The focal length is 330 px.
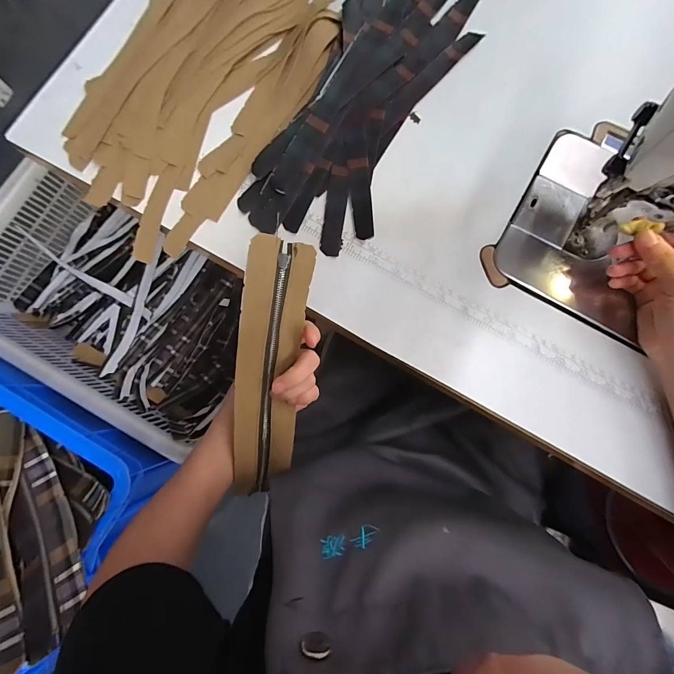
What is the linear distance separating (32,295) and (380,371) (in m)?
0.582

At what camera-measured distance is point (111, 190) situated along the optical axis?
0.343 metres

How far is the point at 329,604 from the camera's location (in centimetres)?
18.4

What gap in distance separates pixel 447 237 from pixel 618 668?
323 mm

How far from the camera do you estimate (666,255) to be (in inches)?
10.51

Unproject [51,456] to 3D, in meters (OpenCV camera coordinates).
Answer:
(-0.328, 0.138, 0.380)

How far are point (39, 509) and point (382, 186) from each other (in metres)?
0.487

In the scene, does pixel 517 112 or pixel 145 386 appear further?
pixel 145 386

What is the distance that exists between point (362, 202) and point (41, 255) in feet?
1.785

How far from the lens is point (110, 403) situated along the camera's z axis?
0.426m

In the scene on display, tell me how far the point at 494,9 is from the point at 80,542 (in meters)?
0.720

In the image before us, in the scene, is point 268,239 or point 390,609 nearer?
point 390,609

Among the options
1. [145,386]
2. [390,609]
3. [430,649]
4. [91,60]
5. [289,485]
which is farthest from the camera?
[145,386]

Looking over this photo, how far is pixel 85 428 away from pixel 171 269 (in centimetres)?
26.1

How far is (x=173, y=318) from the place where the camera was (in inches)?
20.01

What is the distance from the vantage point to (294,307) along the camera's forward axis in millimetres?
279

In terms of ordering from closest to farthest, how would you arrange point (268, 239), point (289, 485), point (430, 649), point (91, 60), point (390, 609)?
point (430, 649)
point (390, 609)
point (268, 239)
point (289, 485)
point (91, 60)

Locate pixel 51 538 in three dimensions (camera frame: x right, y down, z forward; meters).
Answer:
(-0.286, 0.202, 0.331)

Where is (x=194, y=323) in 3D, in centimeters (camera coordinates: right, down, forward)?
(-22.4, -2.2, 52.0)

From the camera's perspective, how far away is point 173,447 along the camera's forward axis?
0.414m

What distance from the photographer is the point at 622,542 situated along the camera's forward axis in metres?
0.677

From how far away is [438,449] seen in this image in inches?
17.12

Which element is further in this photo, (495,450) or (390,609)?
(495,450)
